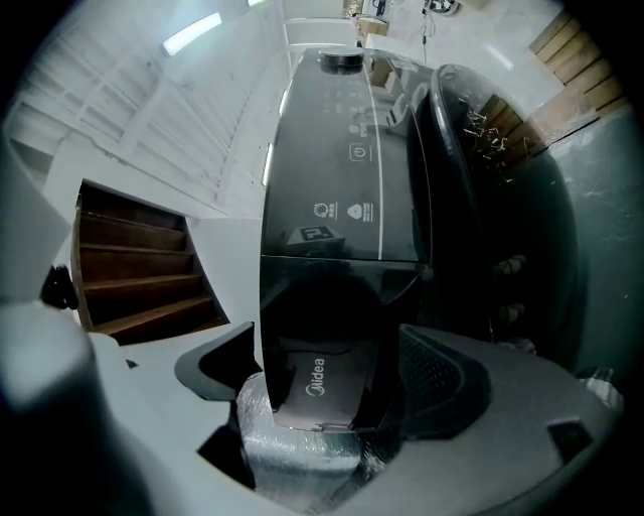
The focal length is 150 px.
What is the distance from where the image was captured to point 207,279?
1.410m

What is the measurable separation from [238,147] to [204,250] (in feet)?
6.726

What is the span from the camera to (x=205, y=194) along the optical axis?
187.6cm

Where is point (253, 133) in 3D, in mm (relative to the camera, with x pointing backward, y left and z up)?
(-2752, 1590, 2760)

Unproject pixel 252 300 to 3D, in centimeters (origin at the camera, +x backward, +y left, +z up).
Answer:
(-145.3, 72.9, -47.1)

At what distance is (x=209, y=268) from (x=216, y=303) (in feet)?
1.283

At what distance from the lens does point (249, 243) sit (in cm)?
152.9

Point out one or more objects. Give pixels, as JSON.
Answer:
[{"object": "control panel", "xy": [341, 213]}]

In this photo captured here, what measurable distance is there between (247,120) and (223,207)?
198.1cm

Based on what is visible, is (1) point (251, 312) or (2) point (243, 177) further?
(2) point (243, 177)

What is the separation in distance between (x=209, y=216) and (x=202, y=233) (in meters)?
0.395

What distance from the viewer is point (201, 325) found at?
3.803ft

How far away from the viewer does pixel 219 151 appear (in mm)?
1977

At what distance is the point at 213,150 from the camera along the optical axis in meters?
1.830

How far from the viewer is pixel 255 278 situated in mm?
1484

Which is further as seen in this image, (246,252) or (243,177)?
(243,177)

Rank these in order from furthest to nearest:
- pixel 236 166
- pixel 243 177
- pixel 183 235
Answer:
pixel 243 177
pixel 236 166
pixel 183 235

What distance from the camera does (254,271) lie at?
1492 mm
